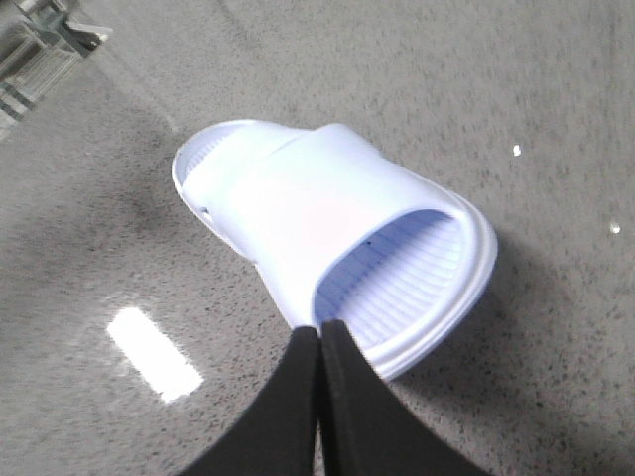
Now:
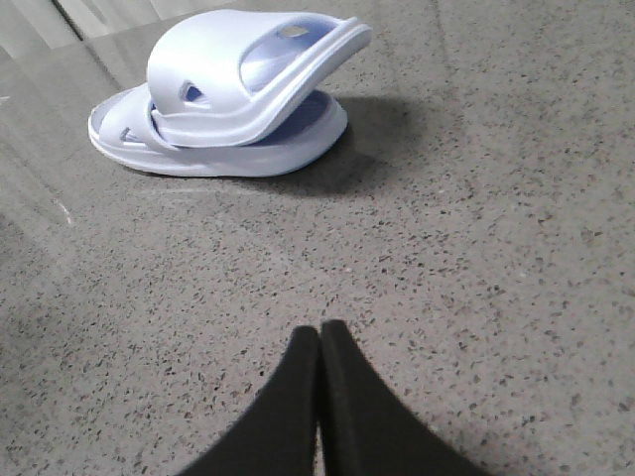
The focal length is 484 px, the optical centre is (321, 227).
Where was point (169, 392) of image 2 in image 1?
out of view
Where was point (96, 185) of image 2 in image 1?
[179, 233]
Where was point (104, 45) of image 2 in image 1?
out of view
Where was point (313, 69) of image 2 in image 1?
[398, 370]
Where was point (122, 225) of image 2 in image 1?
[196, 314]
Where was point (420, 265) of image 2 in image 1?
out of view
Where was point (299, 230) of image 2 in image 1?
hidden
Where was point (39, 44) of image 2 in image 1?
out of view
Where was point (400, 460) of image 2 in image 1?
on the gripper
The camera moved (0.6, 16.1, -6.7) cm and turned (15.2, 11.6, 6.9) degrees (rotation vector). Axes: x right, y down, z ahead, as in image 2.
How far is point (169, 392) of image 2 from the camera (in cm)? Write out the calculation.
Same point in image 1: out of view, so can't triangulate
Depth ≈ 22.8 cm
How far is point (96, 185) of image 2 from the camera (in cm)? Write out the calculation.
Same point in image 1: (179, 233)
Lens distortion: small
Corrected for the turn = (179, 233) rotated by (-15.2, -11.6, -6.9) degrees = (64, 398)
Shift in y = 398 - 185 = 213 px
Pixels from centre = 398 - 227 = 171 px
Depth = (focal length * move down - pixels from centre * move ahead) / shift = (484 * 16.1 - 171 * (-6.7)) / 213 = (7792.4 - (-1145.7)) / 213 = 8938.1 / 213 = 42.0 cm
